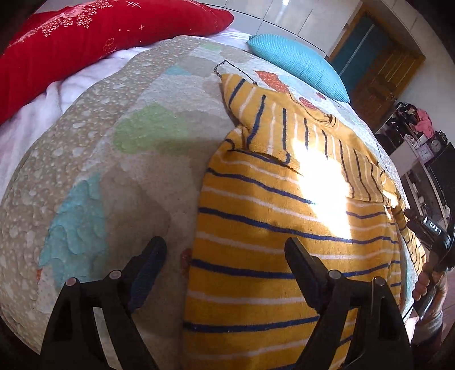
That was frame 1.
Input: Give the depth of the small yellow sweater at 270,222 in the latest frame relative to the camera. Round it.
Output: ~6 inches
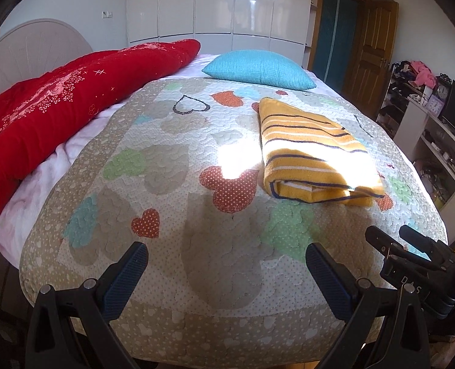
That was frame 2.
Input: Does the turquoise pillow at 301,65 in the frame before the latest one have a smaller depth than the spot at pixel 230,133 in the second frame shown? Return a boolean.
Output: false
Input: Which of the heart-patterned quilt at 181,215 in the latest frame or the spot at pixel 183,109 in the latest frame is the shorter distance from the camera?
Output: the heart-patterned quilt at 181,215 in the latest frame
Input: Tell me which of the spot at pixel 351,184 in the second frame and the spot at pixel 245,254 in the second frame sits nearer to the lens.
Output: the spot at pixel 245,254 in the second frame
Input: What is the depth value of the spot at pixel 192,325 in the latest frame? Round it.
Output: ~6 inches
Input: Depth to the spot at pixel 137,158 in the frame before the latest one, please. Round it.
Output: ~6 inches
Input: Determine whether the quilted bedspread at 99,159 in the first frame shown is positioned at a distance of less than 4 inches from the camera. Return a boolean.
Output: false
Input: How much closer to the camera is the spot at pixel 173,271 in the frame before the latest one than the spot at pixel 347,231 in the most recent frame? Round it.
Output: 5 inches
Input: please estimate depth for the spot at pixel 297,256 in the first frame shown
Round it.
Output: ~4 inches
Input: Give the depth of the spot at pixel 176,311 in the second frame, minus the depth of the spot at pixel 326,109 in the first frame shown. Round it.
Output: -10 inches
